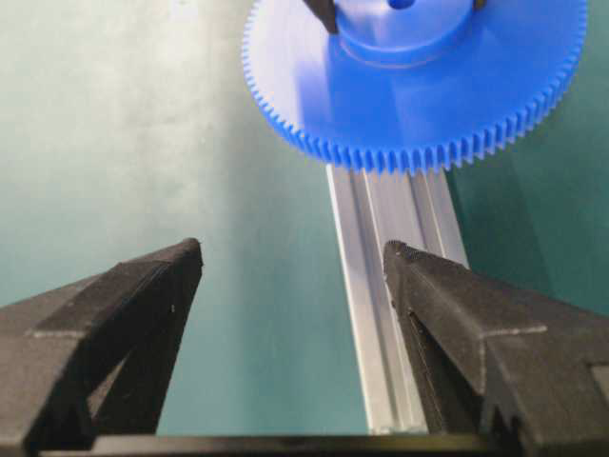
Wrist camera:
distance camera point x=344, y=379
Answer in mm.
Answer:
300
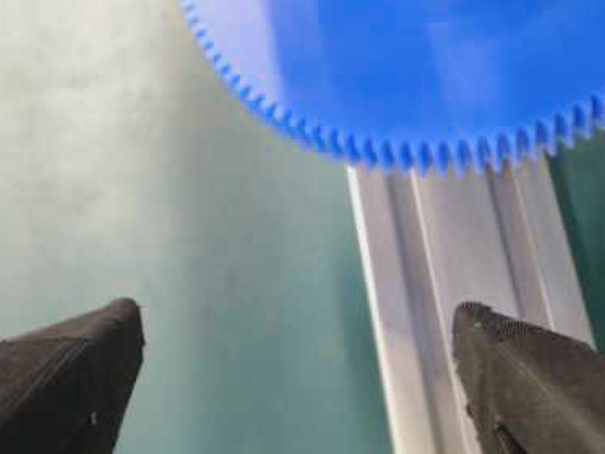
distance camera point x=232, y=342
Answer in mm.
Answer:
326
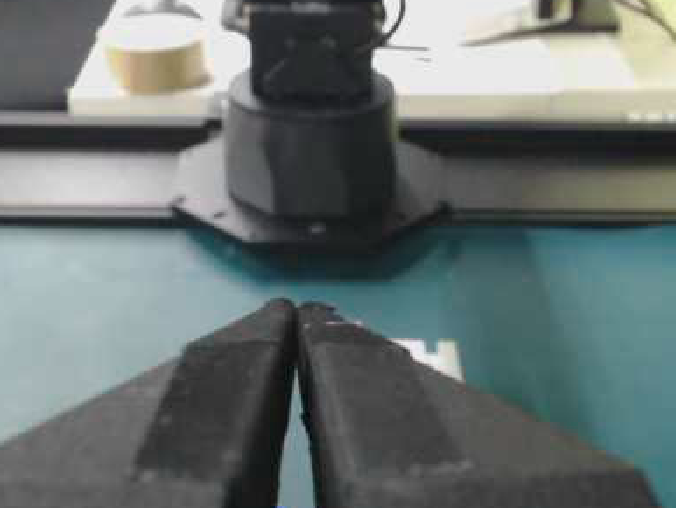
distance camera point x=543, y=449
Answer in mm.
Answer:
93
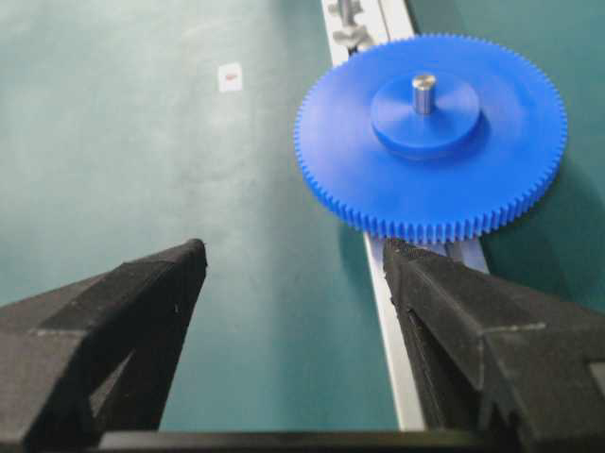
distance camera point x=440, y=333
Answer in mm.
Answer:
109
